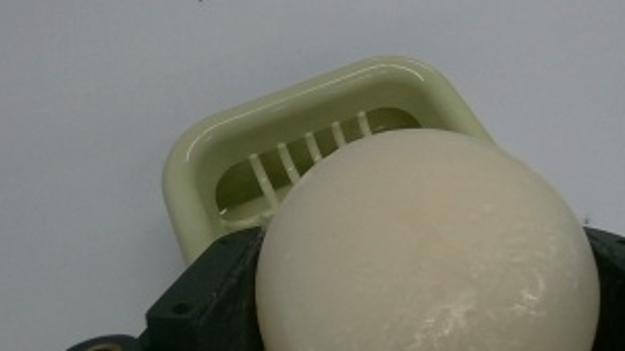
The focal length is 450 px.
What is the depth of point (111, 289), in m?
0.13
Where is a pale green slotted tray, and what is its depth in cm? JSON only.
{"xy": [243, 152], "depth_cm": 12.7}
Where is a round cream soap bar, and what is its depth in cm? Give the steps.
Location: (428, 277)
Edge pixels: (258, 298), (596, 298)
Span in the image = 596 - 258 = 338 px
Physical span ≈ 5.8 cm
Distance from the camera = focal length × physical span / span in the image = 450 × 5.8 / 338 = 7.7 cm
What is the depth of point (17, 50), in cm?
17.0
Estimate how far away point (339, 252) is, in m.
0.07
